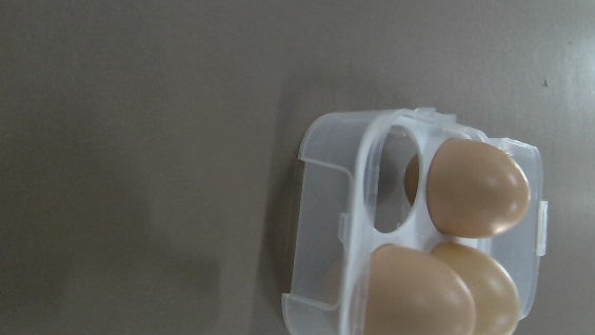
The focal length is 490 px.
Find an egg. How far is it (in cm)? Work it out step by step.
Location: (478, 194)
Endpoints: (427, 188), (529, 188)
Size in pixels = 529 − 427 = 102 px
Actual size ≈ 4.1 cm
Depth = focal length × actual size / size in pixels = 490 × 4.1 / 102 = 19.7 cm
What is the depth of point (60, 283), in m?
0.134
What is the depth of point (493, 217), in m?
0.197
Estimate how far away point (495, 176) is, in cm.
19.7
